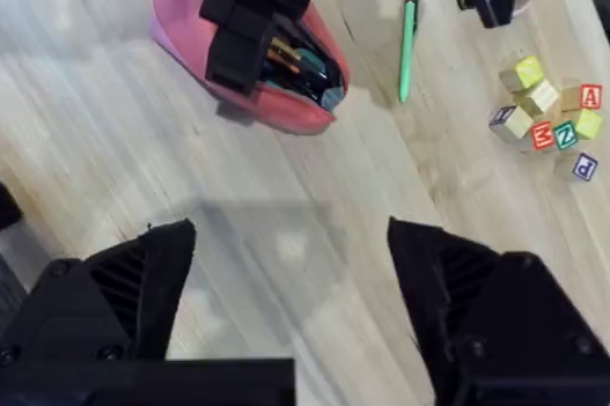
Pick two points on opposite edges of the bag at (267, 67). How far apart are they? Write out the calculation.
Real span: about 17.0 cm
Edges: (185, 67), (347, 67)
Span in pixels = 347 - 185 = 162 px
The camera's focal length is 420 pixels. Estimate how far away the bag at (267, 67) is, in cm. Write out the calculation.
Depth = focal length * real span / span in pixels = 420 * 17.0 / 162 = 44.1 cm
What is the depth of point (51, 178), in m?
0.444
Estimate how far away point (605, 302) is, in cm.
58.7
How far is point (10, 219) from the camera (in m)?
0.433
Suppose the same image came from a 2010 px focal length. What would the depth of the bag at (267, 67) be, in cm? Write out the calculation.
Depth = focal length * real span / span in pixels = 2010 * 17.0 / 162 = 210.9 cm
